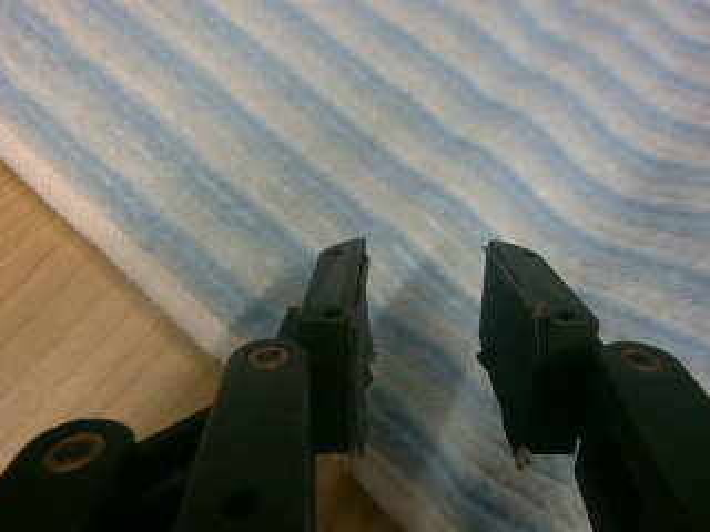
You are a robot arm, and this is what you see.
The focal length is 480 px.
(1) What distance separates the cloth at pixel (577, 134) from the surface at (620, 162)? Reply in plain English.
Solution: My estimate is 1.6 centimetres.
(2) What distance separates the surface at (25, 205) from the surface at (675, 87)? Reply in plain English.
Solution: My estimate is 20.3 centimetres.
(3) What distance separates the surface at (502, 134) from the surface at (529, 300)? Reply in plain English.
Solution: My estimate is 8.3 centimetres.
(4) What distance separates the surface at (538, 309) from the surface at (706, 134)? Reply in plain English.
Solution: My estimate is 13.1 centimetres.
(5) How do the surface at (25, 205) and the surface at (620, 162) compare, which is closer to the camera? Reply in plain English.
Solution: That would be the surface at (25, 205).
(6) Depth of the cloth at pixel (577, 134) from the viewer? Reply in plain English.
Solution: It's roughly 14.8 centimetres from the lens.
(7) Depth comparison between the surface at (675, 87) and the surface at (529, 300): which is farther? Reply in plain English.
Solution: The surface at (675, 87) is the more distant one.
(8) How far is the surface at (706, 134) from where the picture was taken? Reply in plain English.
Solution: Depth: 15.5 centimetres.
